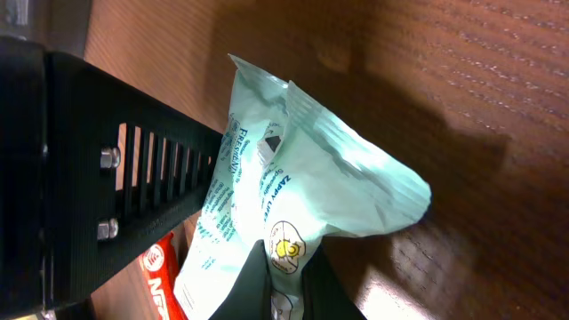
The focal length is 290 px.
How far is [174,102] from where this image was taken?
0.175 metres

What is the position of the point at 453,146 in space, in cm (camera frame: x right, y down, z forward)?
(4.6, -0.3, 7.7)

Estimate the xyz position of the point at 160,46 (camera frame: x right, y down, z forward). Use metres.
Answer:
(-0.078, -0.072, 0.184)

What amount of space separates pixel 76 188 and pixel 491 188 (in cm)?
10.2

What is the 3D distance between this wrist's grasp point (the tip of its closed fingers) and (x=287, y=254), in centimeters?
2.0

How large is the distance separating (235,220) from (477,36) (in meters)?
0.094

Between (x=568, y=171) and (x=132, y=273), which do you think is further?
(x=132, y=273)

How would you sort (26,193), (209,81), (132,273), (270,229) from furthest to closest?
1. (132,273)
2. (209,81)
3. (270,229)
4. (26,193)

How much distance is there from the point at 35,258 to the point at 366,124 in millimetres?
96

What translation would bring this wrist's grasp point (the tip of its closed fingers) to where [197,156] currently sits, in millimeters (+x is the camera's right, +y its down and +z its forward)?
(-31, -36, 12)

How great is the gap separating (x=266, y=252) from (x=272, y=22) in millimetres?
91

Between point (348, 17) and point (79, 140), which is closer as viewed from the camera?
point (79, 140)

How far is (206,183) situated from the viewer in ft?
0.385

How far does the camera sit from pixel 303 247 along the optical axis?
0.076m

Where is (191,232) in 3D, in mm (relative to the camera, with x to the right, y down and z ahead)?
(-52, 43, 167)

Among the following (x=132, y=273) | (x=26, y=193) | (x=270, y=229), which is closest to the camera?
(x=26, y=193)

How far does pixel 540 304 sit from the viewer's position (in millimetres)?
67

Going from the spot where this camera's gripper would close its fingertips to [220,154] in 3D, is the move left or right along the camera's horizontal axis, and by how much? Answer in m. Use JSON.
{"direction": "left", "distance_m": 0.024}

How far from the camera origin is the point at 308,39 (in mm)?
108

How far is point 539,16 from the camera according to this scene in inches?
2.57

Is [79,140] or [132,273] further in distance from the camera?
[132,273]

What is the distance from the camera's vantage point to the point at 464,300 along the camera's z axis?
0.253ft

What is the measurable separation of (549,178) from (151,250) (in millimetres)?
180

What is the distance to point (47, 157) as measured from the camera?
0.062 meters

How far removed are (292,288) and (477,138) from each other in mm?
60

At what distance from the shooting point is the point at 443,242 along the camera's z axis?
0.262ft

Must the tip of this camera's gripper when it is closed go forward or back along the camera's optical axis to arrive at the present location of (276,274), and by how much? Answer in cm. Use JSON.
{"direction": "back", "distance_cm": 2.1}
